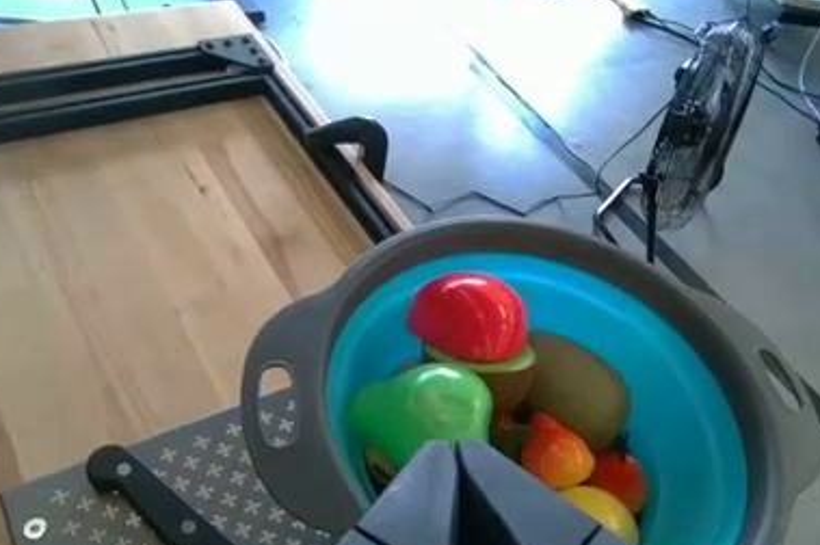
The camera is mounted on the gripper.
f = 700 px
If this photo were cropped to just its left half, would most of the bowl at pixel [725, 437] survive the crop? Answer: no
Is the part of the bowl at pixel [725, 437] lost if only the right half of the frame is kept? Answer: no
